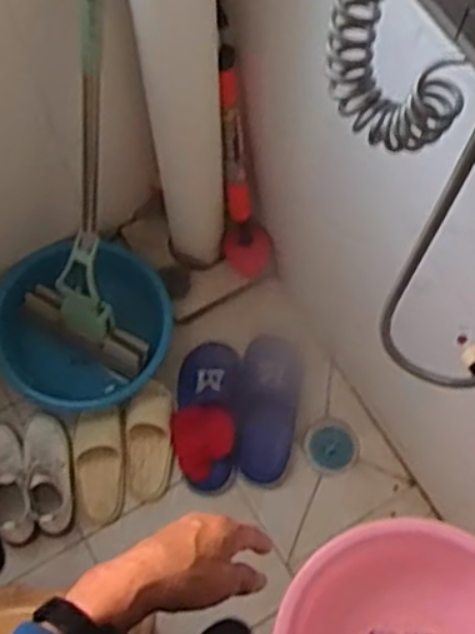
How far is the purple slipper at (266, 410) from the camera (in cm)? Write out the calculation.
Edges: (274, 335), (266, 486)
Actual span across the line of sight: about 29.3 cm
Apparent span = sqrt((274 - 266)^2 + (486 - 335)^2) = 151 px
Focal length: about 810 px
Distance from the camera = focal length * actual span / apparent span = 810 * 29.3 / 151 = 157.2 cm
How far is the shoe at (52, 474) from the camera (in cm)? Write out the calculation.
Edges: (43, 413), (53, 536)
Actual span across the line of sight: about 22.7 cm
Apparent span = sqrt((53 - 43)^2 + (536 - 413)^2) = 123 px
Distance from the camera = focal length * actual span / apparent span = 810 * 22.7 / 123 = 149.5 cm
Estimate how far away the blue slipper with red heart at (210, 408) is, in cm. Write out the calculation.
Edges: (210, 341), (203, 494)
Actual span across the line of sight: about 29.4 cm
Apparent span = sqrt((210 - 203)^2 + (494 - 341)^2) = 153 px
Distance from the camera = focal length * actual span / apparent span = 810 * 29.4 / 153 = 155.6 cm
